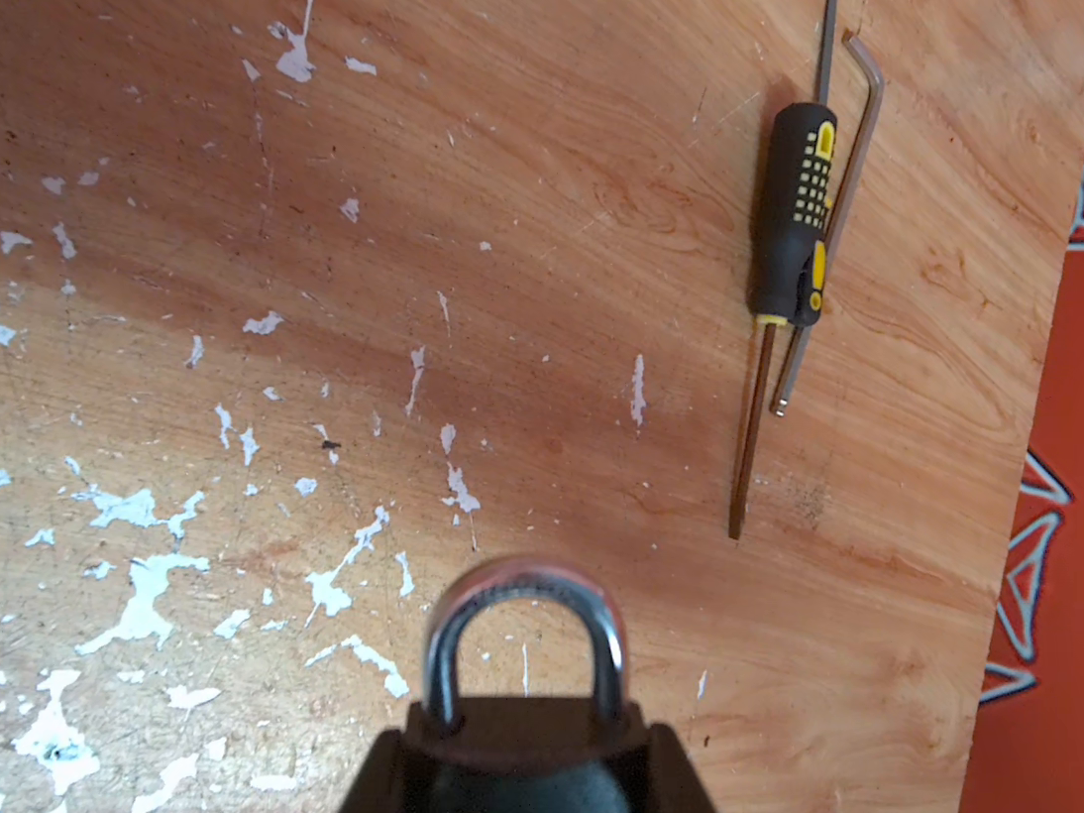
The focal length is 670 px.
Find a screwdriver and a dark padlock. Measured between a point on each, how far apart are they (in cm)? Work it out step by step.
Screwdriver: at (790, 224), depth: about 30.4 cm
Dark padlock: at (525, 769), depth: about 7.9 cm
Gap in the image plane: about 16.5 cm
Depth gap = 30.4 - 7.9 = 22.5 cm
Distance = sqrt(gap in the image plane^2 + depth gap^2) = sqrt(16.5^2 + 22.5^2) = 27.9 cm
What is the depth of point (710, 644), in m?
0.322
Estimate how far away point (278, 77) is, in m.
0.205
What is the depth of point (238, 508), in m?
0.206
